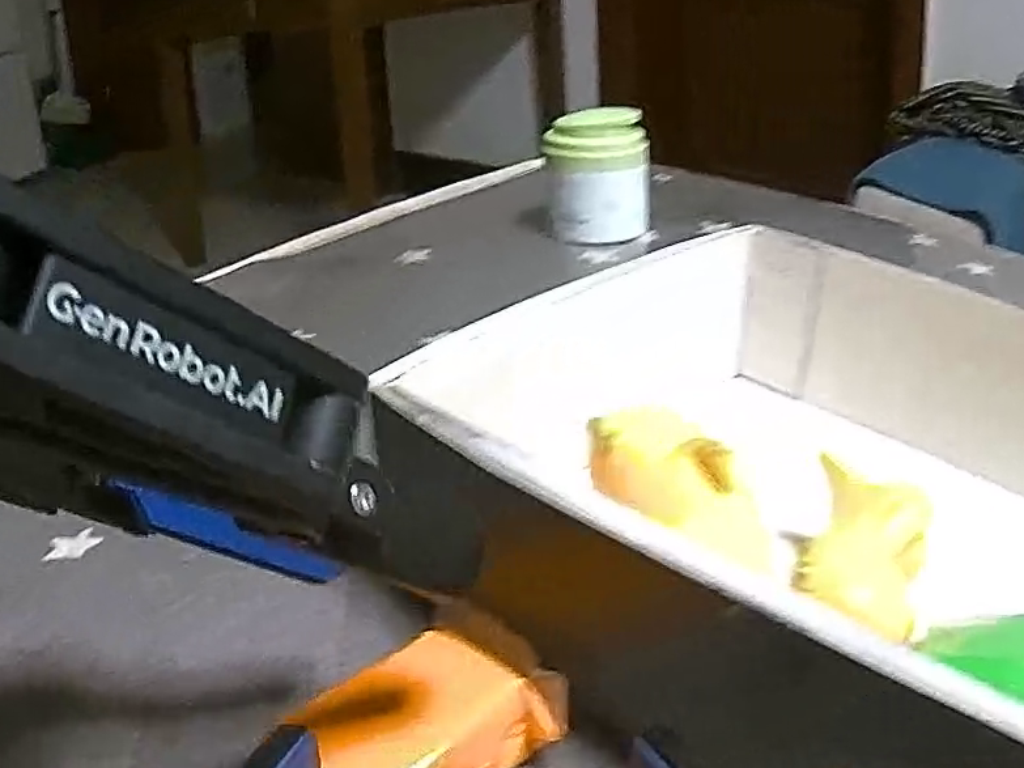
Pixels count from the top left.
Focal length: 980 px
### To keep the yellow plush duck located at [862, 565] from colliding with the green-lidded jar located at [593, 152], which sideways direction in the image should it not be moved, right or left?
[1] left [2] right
1

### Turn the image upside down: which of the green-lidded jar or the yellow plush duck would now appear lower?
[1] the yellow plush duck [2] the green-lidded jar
2

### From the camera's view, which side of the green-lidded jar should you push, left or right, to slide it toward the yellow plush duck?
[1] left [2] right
1

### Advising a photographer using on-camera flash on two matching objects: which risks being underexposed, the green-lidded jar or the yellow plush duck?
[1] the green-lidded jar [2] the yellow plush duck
1

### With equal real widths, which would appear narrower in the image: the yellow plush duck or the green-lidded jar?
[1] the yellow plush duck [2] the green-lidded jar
2

